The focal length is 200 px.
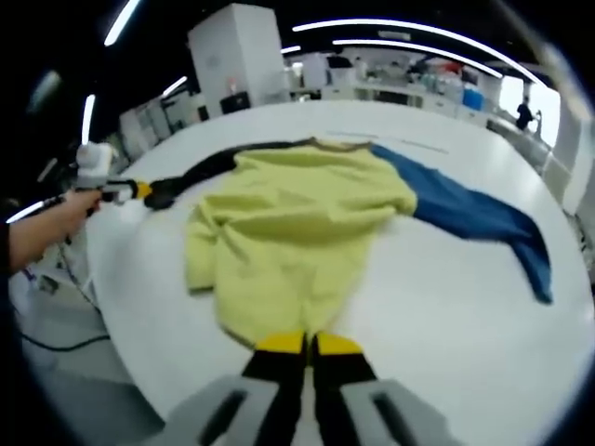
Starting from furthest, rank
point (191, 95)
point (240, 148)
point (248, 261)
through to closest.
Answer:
point (191, 95) > point (240, 148) > point (248, 261)

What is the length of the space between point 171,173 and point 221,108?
241.3cm

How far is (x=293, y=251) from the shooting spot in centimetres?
17.4

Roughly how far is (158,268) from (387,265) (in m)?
0.273

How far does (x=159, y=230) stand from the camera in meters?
0.264

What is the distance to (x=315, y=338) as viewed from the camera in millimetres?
104

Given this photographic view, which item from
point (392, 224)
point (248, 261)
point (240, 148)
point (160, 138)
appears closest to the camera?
point (248, 261)

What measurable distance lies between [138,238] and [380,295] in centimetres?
39.1

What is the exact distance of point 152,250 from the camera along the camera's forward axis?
23.2 centimetres

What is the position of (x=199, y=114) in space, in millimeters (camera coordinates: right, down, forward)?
(-1863, -2240, 2504)

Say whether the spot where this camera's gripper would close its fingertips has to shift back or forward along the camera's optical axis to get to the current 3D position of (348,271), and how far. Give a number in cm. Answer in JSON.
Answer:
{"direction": "forward", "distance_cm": 3.2}

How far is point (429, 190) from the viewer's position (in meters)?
0.226

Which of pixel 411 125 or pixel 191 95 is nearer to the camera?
pixel 411 125

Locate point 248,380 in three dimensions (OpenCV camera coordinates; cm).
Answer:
(-2.2, 5.4, 6.1)

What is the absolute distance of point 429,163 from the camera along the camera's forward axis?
28.2 centimetres

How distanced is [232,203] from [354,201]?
5.44 inches

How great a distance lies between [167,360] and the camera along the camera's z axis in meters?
0.124

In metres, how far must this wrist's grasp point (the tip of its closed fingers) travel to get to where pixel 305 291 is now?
0.028

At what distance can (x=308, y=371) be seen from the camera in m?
0.111

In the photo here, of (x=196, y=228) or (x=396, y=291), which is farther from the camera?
(x=196, y=228)

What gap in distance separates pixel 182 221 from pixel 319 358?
287 mm

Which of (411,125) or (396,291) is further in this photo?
(411,125)

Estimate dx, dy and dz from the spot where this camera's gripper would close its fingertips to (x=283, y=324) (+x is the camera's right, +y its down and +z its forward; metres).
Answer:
(-0.027, 0.003, 0.001)

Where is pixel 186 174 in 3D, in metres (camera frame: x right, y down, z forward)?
(-0.255, -0.146, 0.343)

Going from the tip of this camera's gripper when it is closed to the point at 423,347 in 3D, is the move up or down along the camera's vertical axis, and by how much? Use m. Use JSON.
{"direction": "down", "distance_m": 0.023}

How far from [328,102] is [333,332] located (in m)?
1.002

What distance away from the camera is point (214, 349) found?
0.133 meters
